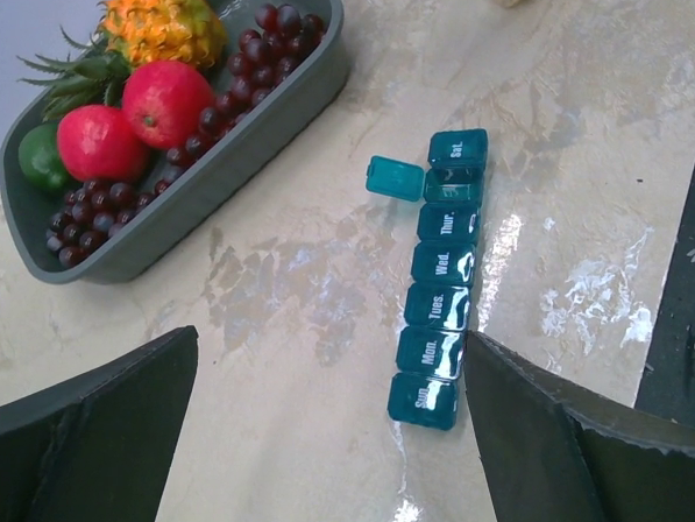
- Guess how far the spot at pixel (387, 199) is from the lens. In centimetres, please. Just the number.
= 35.0
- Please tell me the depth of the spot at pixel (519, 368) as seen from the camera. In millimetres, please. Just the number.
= 105
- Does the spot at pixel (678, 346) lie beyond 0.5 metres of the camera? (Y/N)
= N.
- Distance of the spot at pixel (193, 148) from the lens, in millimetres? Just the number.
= 395
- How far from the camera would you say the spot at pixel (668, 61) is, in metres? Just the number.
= 0.307
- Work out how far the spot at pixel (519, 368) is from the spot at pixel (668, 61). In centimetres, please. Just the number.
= 31.6
